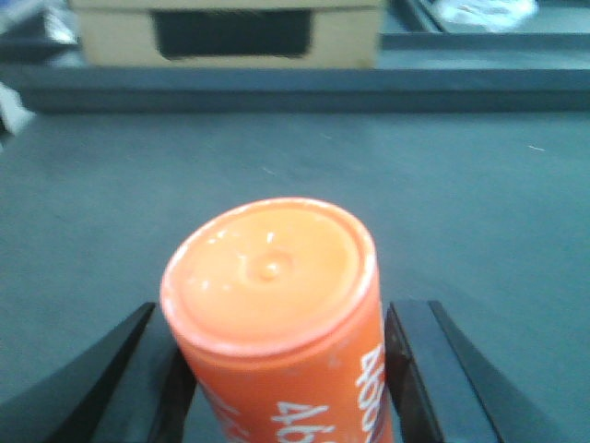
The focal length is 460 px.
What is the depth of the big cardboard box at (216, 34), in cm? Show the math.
True size ≈ 45.8 cm
Edge pixels: (81, 34), (378, 34)
Size in pixels = 378 − 81 = 297 px
Distance from the camera = focal length × true size ÷ size in pixels = 460 × 45.8 ÷ 297 = 70.9 cm
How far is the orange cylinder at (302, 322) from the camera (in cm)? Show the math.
True size ≈ 4.6 cm
Edge pixels: (174, 334), (381, 316)
Size in pixels = √((381 − 174)² + (334 − 316)²) = 208 px
Distance from the camera = focal length × true size ÷ size in pixels = 460 × 4.6 ÷ 208 = 10.2 cm
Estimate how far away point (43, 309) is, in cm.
45.8
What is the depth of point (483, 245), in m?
0.534
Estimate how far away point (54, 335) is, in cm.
43.4
